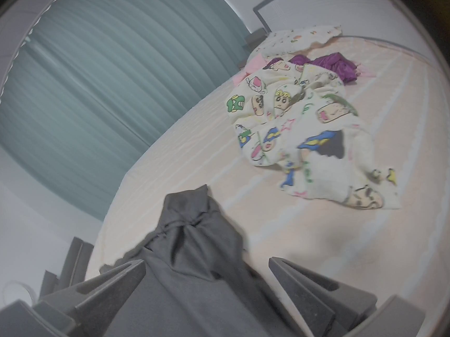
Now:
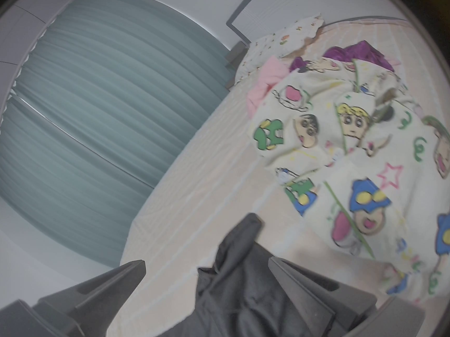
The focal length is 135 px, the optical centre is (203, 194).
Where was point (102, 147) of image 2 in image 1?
[107, 100]
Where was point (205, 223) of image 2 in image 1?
[188, 161]
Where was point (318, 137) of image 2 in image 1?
[264, 109]
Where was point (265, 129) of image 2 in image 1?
[234, 100]
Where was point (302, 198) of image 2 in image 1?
[243, 139]
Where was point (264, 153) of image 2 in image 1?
[229, 114]
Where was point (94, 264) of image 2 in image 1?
[84, 215]
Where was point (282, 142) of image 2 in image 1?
[241, 109]
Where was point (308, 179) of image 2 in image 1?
[249, 130]
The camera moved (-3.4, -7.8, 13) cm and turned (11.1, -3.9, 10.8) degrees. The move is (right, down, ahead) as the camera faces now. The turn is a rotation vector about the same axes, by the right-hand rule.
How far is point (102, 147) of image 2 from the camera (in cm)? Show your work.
Same point in image 1: (107, 100)
Lens distortion: too large to triangulate
Depth ≈ 113.4 cm
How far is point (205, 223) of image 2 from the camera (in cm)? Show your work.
Same point in image 1: (188, 161)
Lens distortion: small
With the camera's turn undone = (188, 161) rotated by (-11.1, 3.9, -10.8) degrees = (194, 190)
Disparity in y = 190 - 223 = -33 px
Pixels from centre = 190 - 194 = -4 px
Depth = (focal length × move down - pixels from centre × move ahead) / disparity = (135 × (-7.8) - (-4) × 13) / (-33) = (-1053 - (-52)) / (-33) = -1001 / (-33) = 30.3 cm
